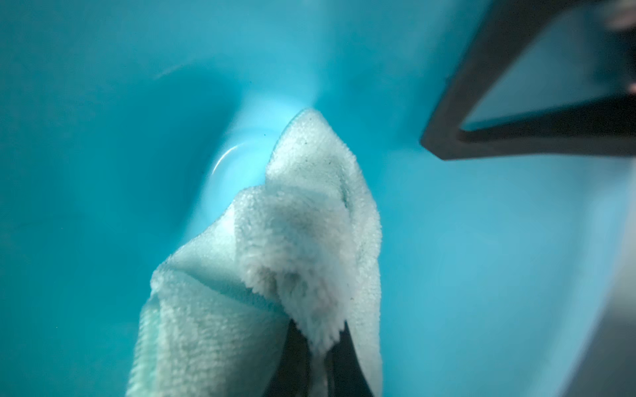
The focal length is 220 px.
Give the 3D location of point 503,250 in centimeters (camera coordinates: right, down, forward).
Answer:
(7.4, 2.1, 8.6)

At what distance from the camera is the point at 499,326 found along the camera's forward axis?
0.088 m

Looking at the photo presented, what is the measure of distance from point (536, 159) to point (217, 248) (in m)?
0.132

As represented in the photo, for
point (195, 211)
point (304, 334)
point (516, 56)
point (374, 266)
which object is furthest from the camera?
point (195, 211)

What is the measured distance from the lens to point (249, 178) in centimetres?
16.9

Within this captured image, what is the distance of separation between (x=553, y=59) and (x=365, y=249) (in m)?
0.084

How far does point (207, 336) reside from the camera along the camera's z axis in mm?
83

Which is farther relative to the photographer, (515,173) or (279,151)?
(279,151)

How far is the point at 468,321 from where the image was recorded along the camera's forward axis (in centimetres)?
9.4

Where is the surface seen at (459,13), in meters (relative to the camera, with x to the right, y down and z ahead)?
(0.040, -0.046, 0.061)

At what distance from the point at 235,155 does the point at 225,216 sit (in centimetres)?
6.7

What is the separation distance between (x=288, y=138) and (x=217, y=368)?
9.1 cm

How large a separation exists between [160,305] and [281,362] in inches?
2.48

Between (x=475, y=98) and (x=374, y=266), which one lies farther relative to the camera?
(x=374, y=266)

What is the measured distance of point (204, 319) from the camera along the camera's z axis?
0.288 ft

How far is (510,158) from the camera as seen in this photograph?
7.9 centimetres

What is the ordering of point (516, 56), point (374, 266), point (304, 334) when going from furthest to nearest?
point (374, 266), point (304, 334), point (516, 56)

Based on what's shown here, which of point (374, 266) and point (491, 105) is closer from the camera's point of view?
point (491, 105)

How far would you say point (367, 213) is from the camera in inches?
4.28

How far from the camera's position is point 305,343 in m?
0.069

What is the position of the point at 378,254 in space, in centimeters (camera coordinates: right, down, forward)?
(3.3, 2.9, 11.3)

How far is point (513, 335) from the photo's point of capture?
0.086m
